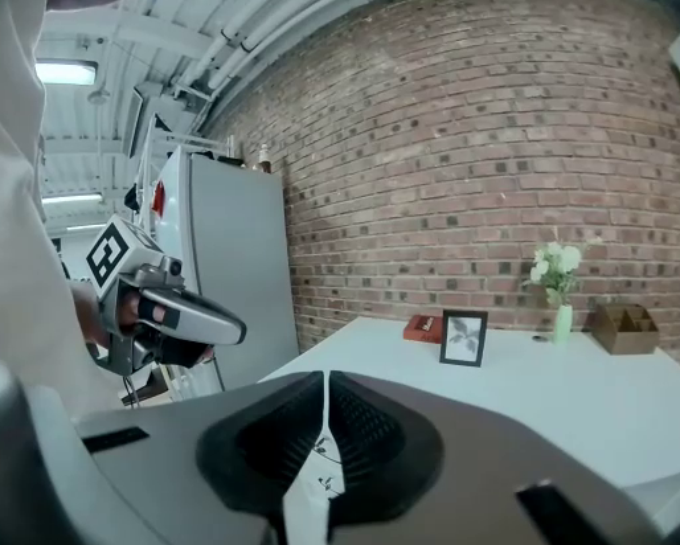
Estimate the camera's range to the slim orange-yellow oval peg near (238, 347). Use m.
not in the image
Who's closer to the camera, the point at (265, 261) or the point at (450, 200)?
point at (450, 200)
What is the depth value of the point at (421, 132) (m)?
0.680
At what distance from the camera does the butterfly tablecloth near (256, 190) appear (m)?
butterfly tablecloth not found
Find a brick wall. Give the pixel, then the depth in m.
(500, 167), 0.556 meters
